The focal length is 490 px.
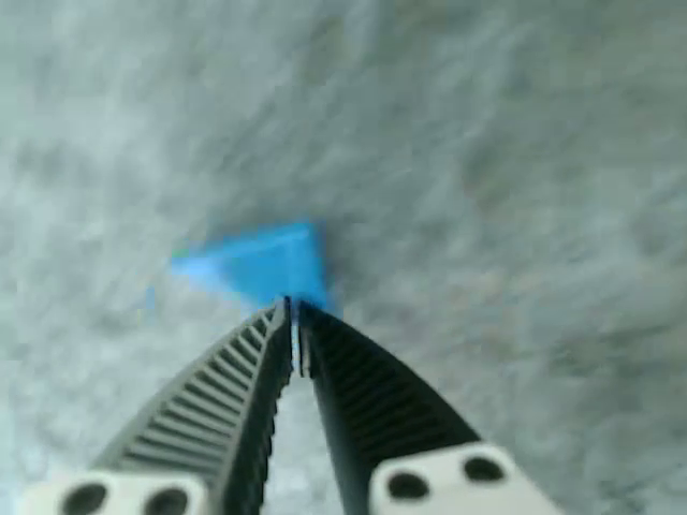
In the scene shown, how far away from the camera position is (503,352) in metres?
0.129

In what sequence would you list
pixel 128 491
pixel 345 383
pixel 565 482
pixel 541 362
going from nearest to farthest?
1. pixel 128 491
2. pixel 345 383
3. pixel 541 362
4. pixel 565 482

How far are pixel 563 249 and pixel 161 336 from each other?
10.0 cm

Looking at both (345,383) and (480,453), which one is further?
(345,383)

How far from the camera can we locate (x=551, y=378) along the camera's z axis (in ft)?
0.438

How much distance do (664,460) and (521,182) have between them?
0.372 ft

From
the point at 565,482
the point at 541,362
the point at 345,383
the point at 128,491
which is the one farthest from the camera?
the point at 565,482

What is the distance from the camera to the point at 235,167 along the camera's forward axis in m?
0.104

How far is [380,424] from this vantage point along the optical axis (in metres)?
0.087

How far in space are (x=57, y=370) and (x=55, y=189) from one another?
0.052m

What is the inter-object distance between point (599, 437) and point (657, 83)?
10.3 centimetres

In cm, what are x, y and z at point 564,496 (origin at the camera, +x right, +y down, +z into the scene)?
(7.5, 8.0, 15.9)

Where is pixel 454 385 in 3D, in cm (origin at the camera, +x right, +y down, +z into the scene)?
(3.3, 3.7, 13.4)

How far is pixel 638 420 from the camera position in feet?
0.469

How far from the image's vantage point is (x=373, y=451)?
8.2 cm

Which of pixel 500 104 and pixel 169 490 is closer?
pixel 169 490

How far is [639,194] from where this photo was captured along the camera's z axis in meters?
0.108

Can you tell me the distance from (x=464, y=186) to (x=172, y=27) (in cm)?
6.6

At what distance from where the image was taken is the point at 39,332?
4.87 inches

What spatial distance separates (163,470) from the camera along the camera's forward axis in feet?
0.249

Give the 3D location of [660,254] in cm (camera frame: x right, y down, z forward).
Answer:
(7.7, 0.1, 11.5)

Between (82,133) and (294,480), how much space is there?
0.114 meters
